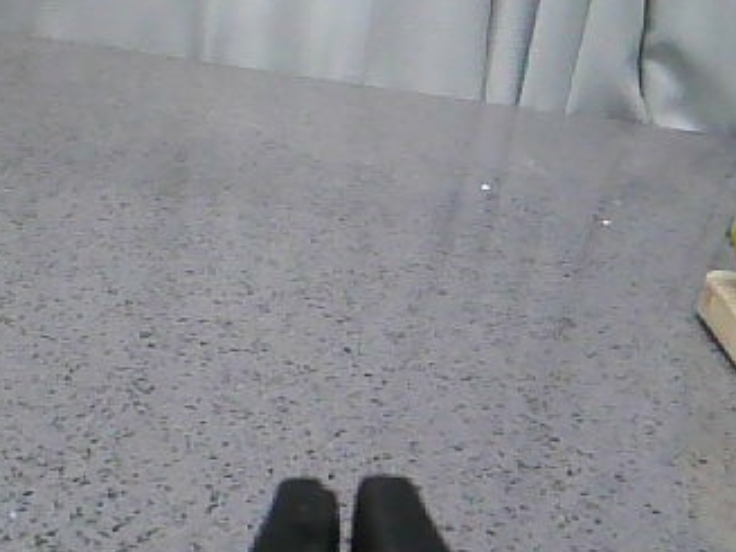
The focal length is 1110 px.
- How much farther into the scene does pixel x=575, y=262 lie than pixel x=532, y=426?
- 148 millimeters
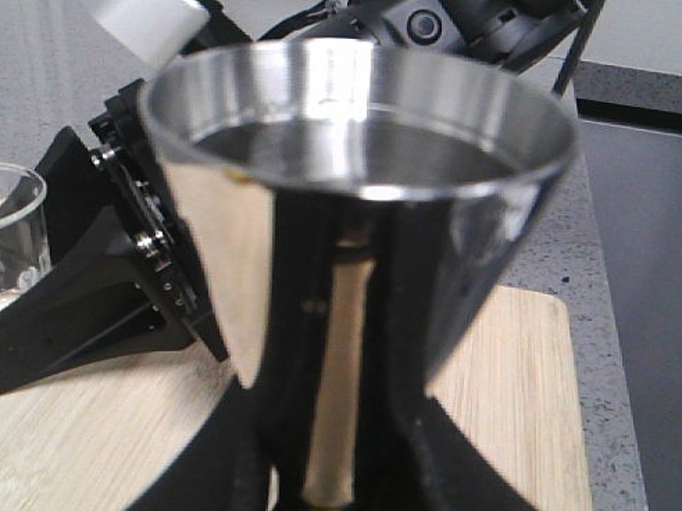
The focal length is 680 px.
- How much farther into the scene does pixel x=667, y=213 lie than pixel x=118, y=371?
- 498 millimeters
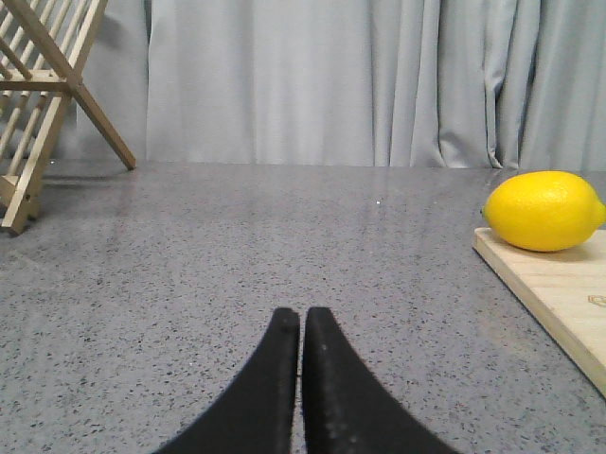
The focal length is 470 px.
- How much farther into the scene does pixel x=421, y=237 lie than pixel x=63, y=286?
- 106 millimeters
